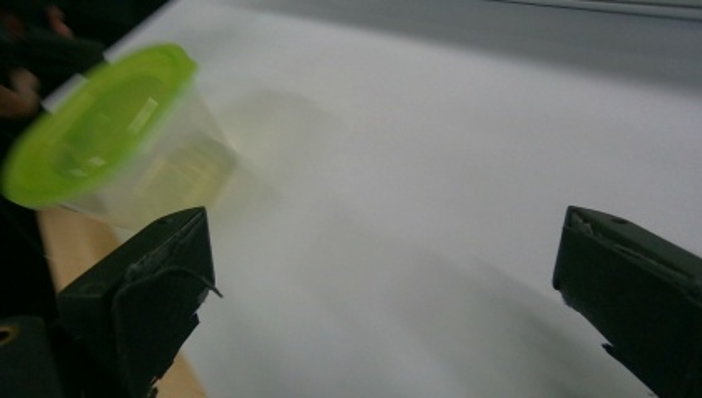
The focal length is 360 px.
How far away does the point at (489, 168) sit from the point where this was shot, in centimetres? 15.4 cm
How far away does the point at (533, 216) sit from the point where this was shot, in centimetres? 13.6 cm
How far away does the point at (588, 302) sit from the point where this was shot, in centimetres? 8.0 cm
